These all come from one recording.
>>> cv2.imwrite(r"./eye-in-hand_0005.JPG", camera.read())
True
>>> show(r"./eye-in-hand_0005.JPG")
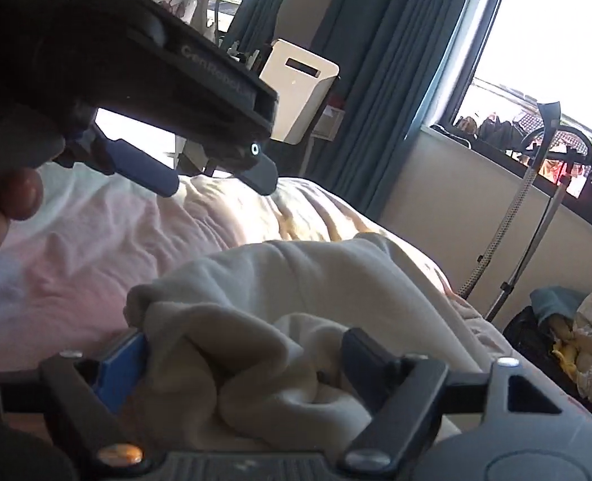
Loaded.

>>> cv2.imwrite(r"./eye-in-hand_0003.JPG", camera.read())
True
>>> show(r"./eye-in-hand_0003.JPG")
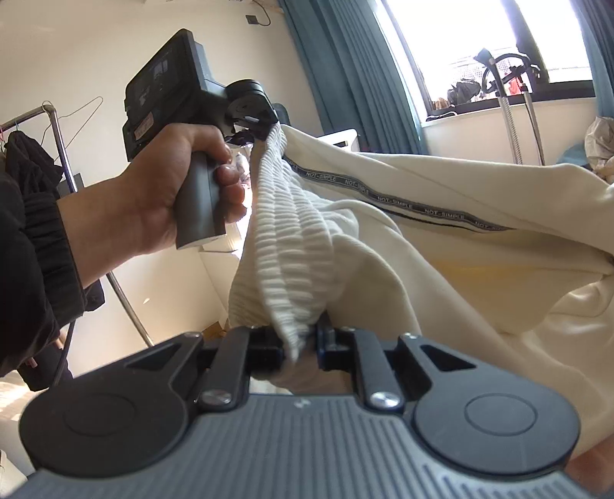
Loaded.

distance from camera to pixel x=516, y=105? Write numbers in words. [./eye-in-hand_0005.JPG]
One hundred seventy-three centimetres.
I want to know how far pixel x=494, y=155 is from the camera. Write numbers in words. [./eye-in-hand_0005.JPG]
One hundred sixty-eight centimetres.
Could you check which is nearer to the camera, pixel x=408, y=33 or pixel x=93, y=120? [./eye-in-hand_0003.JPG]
Pixel x=93, y=120.
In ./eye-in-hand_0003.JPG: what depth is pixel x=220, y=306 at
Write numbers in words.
One hundred forty-four centimetres.
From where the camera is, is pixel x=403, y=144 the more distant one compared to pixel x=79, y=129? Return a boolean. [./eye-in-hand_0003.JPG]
True
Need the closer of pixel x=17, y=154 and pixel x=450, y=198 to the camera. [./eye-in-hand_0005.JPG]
Pixel x=17, y=154.
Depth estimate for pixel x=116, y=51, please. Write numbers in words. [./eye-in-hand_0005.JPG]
Ten centimetres.
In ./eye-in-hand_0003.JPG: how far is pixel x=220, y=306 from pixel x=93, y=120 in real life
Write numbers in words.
One hundred sixteen centimetres.
